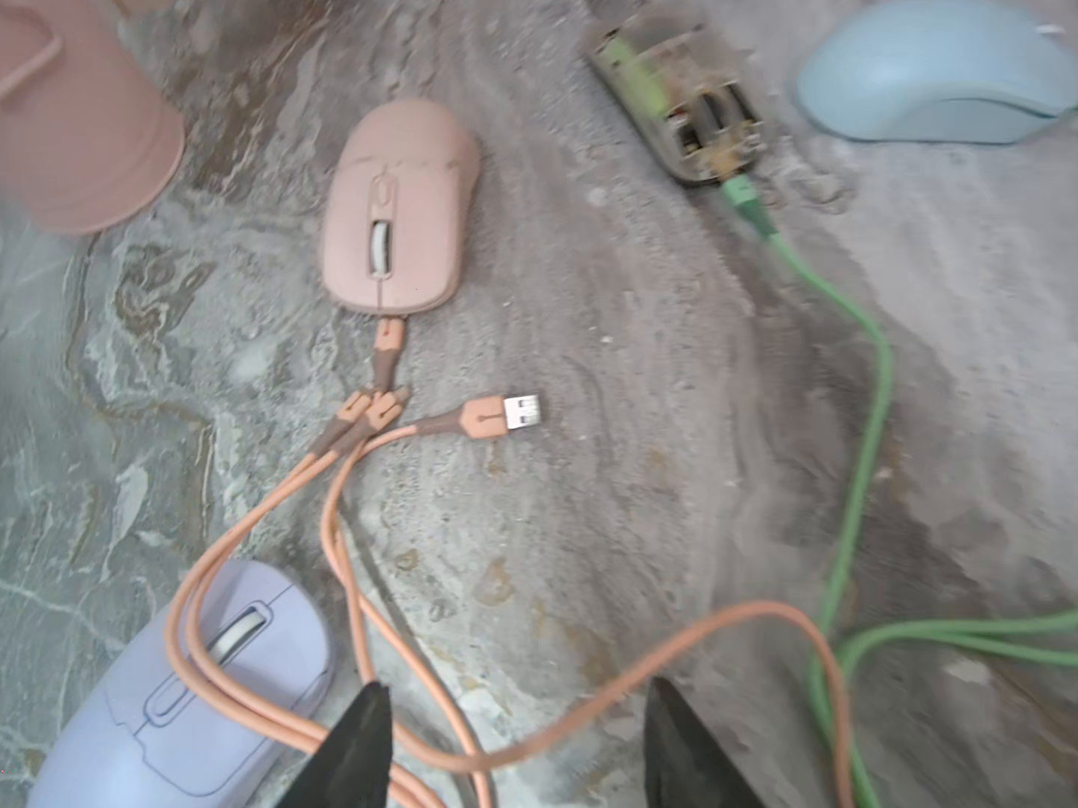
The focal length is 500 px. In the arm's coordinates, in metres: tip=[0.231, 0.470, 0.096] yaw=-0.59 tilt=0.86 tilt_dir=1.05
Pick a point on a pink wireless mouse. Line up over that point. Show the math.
Pink wireless mouse: at (408, 168)
Spot straight below the gripper: (543, 682)
Error right in the image ≈ -0.052 m
Error up in the image ≈ 0.178 m
Image right, in the arm's axes = (cos(yaw), sin(yaw)) = (cos(-0.59), sin(-0.59)) = (0.831, -0.556)
Image up, in the arm's axes = (-sin(yaw), cos(yaw)) = (0.556, 0.831)
Move = error right · image right + error up · image up = -0.052 · (0.831, -0.556) + 0.178 · (0.556, 0.831) = (0.056, 0.177) m
Target = tip + move = (0.231, 0.470) + (0.056, 0.177) = (0.287, 0.647) m
Length of the move = √(0.056² + 0.177²) = 0.186 m
Lined up to begin with (within 0.02 m)? 0.186 ≥ 0.02, so no
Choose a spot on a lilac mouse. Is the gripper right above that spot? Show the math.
Lilac mouse: at (150, 774)
Spot straight below the gripper: (543, 682)
Error right in the image ≈ -0.106 m
Error up in the image ≈ -0.021 m
Image right, in the arm's axes = (cos(yaw), sin(yaw)) = (cos(-0.59), sin(-0.59)) = (0.831, -0.556)
Image up, in the arm's axes = (-sin(yaw), cos(yaw)) = (0.556, 0.831)
Move = error right · image right + error up · image up = -0.106 · (0.831, -0.556) + (-0.021) · (0.556, 0.831) = (-0.100, 0.041) m
Target = tip + move = (0.231, 0.470) + (-0.100, 0.041) = (0.131, 0.511) m
Length of the move = √((-0.100)² + 0.041²) = 0.108 m
Lined up (within 0.02 m)? 0.108 ≥ 0.02, so no
